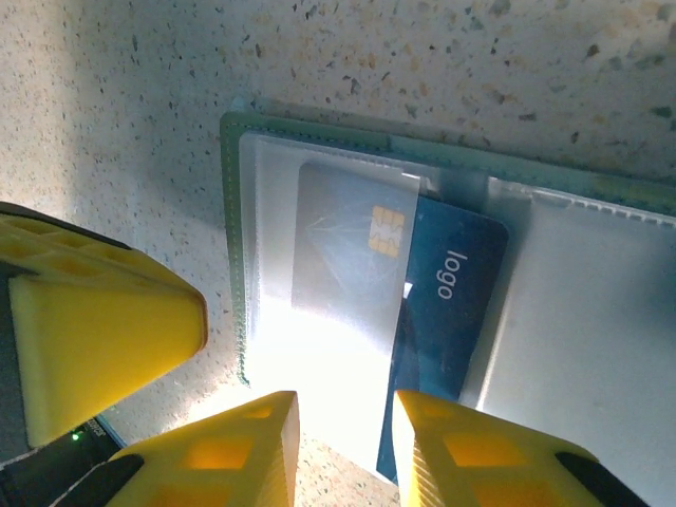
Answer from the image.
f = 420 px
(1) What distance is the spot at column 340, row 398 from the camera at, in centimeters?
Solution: 12.6 centimeters
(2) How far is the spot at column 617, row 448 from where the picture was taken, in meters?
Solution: 0.079 meters
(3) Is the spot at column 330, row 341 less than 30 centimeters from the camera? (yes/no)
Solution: Yes
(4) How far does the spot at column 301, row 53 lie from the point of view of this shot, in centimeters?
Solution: 10.9 centimeters
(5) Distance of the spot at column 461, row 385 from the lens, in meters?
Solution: 0.097 meters
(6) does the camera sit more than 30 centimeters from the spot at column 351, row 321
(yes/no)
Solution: No
